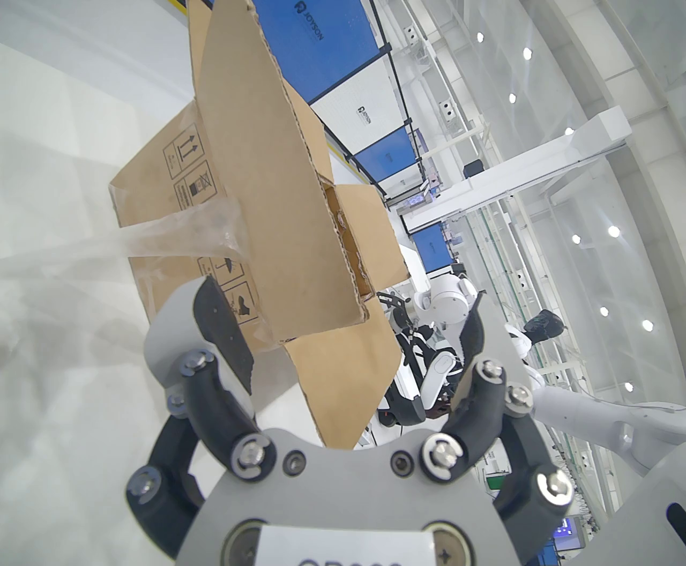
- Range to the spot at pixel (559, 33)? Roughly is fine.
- About 3.98 meters from the camera.
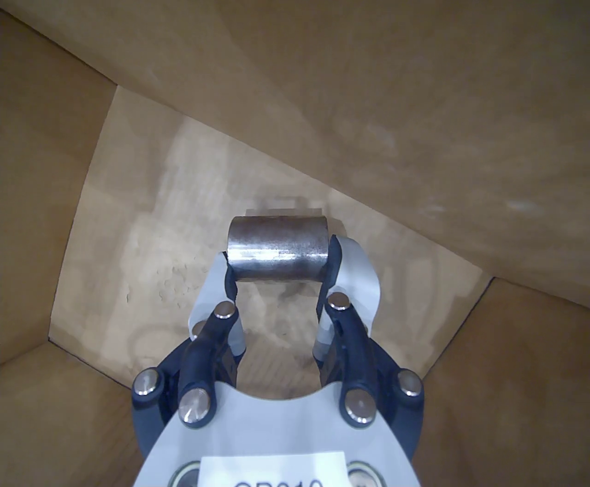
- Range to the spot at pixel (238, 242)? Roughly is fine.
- About 0.28 meters from the camera.
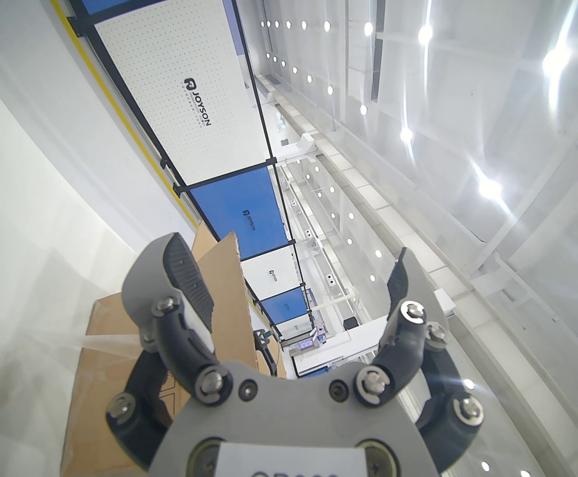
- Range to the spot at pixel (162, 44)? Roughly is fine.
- About 1.55 meters from the camera.
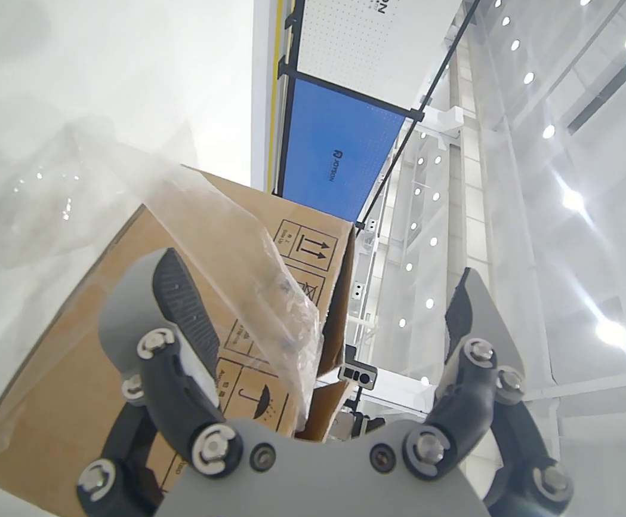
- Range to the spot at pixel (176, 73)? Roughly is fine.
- About 0.21 meters from the camera.
